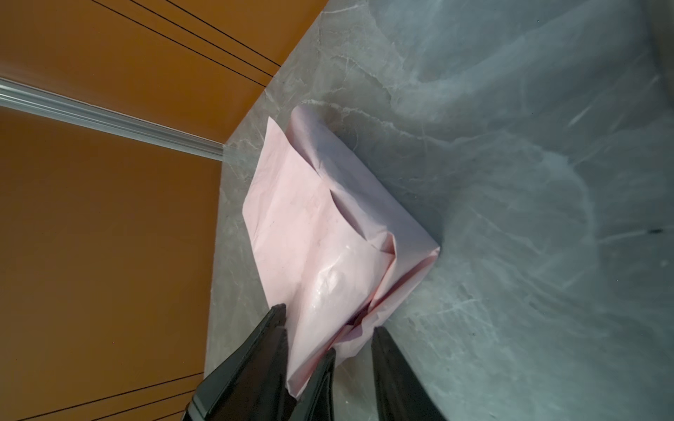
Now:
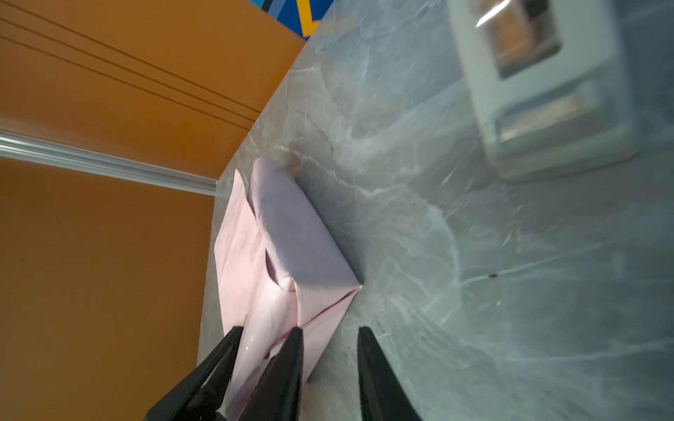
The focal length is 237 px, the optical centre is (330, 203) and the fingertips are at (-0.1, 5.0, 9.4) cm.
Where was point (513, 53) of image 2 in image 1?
out of view
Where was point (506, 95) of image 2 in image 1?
out of view
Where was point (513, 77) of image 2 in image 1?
out of view
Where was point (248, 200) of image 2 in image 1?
[296, 150]
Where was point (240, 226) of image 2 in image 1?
[284, 180]
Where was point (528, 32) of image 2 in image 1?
out of view
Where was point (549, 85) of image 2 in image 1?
out of view
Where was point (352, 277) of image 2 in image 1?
[429, 238]
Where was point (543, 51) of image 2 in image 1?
out of view
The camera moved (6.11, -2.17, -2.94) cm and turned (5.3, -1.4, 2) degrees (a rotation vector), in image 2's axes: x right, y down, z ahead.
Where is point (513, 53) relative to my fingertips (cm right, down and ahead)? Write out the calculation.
Same point in image 1: out of view, so can't triangulate
Depth ≈ 10.8 cm
Right of the camera ≈ 8.4 cm
Down from the camera ≈ -6.4 cm
From the fingertips = (right, down, depth) - fingertips = (8.4, -6.4, 10.8) - (-0.1, 5.0, 9.4) = (8.5, -11.4, 1.4) cm
Is that point where the fingertips would close? no
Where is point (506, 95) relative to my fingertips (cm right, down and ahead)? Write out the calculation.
Same point in image 1: out of view, so can't triangulate
Depth ≈ 11.4 cm
Right of the camera ≈ 8.5 cm
Down from the camera ≈ -4.9 cm
From the fingertips = (right, down, depth) - fingertips = (8.5, -4.9, 11.4) - (-0.1, 5.0, 9.4) = (8.6, -9.9, 2.0) cm
Is that point where the fingertips would close? no
